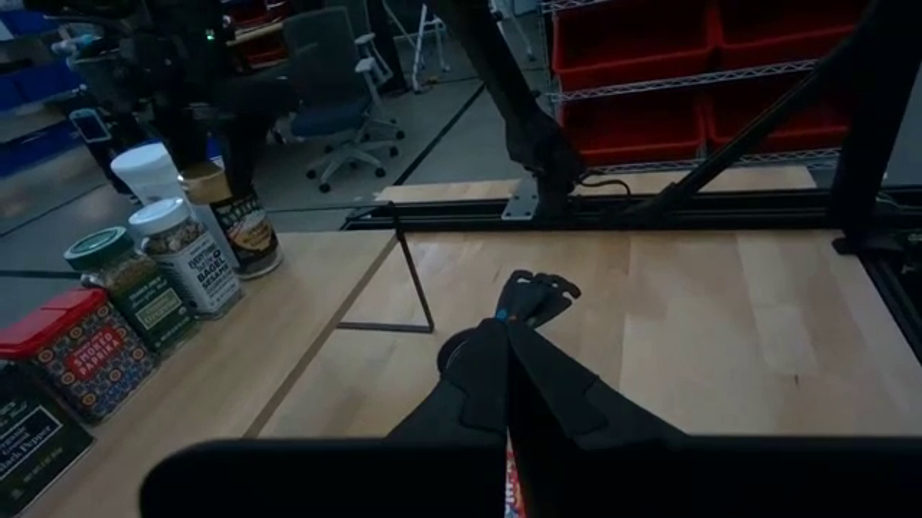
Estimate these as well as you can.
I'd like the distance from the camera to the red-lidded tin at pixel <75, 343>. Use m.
0.327
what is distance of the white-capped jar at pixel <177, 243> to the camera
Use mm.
390
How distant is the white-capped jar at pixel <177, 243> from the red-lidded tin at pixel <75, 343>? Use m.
0.103
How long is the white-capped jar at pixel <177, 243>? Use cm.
11.0
